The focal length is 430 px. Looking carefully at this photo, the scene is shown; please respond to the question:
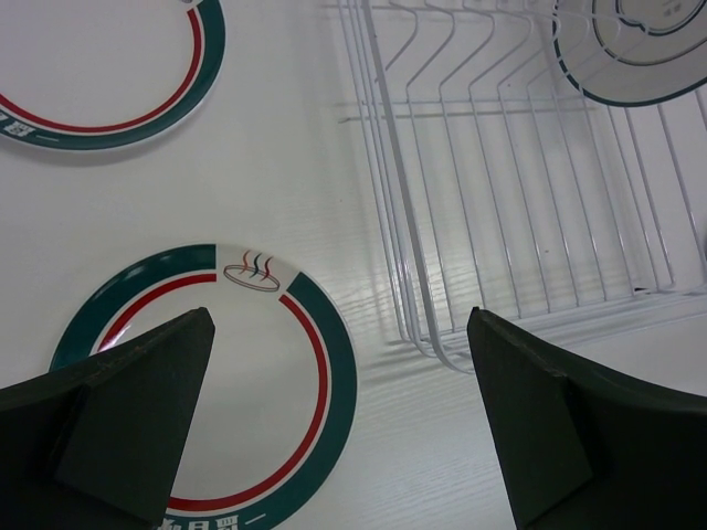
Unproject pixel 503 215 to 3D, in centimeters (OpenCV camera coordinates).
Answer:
(13.1, -4.5, 38.9)

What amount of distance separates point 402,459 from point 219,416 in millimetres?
139

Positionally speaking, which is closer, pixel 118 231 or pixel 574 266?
pixel 118 231

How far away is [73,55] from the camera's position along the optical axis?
31.6cm

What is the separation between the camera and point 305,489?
29.8 centimetres

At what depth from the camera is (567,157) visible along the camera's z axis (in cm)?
42.0

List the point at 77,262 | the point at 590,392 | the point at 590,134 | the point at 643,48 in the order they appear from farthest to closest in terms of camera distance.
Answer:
the point at 590,134
the point at 643,48
the point at 77,262
the point at 590,392

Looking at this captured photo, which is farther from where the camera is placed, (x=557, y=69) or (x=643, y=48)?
(x=557, y=69)

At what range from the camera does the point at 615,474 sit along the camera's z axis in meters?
0.067

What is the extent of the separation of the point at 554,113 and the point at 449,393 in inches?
11.55

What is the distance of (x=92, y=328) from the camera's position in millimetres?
286

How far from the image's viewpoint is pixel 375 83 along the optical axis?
1.251ft

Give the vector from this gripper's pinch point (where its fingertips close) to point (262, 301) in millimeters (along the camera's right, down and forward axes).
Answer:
(-64, 9, 172)

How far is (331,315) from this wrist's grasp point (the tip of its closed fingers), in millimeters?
179

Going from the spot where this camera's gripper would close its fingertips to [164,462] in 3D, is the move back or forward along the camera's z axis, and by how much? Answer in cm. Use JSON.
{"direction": "back", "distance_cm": 3.5}

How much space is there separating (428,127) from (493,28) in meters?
0.134

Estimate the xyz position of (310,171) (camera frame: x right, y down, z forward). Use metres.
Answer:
(-0.038, -0.076, 0.350)

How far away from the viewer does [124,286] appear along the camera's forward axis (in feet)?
0.974

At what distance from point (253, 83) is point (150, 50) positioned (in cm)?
8.0

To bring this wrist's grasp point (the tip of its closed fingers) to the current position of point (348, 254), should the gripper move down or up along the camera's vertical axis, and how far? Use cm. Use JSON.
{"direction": "up", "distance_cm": 2.7}

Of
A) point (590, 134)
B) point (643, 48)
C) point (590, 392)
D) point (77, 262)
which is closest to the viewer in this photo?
point (590, 392)

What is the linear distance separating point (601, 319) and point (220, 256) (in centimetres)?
33.8

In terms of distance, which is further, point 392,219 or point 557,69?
point 557,69

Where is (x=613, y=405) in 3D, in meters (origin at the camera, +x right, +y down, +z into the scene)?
(0.040, 0.022, 0.068)

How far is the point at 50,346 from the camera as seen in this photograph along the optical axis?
0.282m

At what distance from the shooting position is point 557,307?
385 mm

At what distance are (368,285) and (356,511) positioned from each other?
6.52 inches
